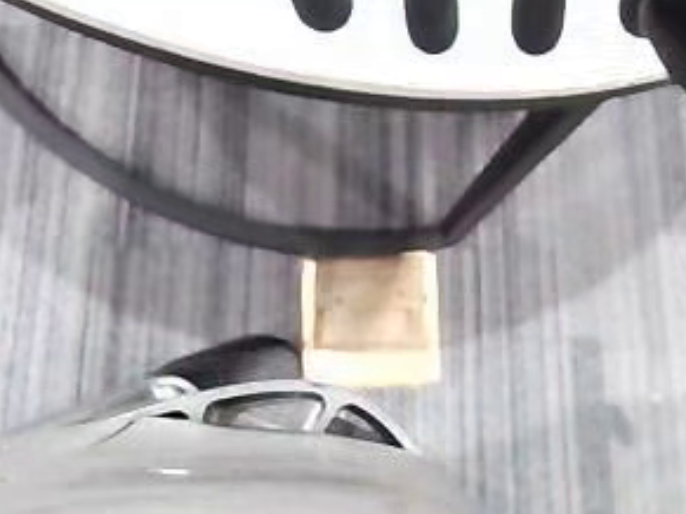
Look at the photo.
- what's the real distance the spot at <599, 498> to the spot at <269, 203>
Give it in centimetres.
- 38.0 cm
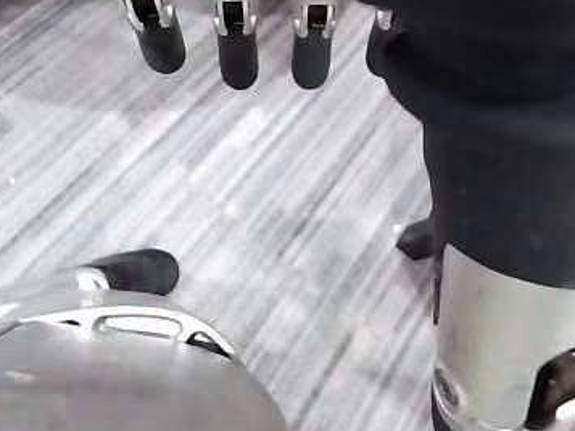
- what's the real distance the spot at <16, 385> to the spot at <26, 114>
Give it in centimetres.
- 52.2 cm
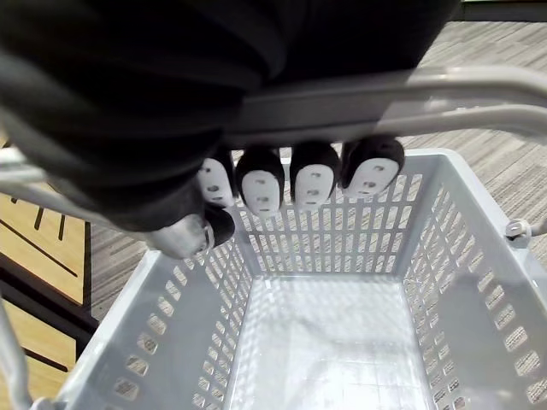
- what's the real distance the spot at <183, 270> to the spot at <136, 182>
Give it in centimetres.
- 19.6 cm
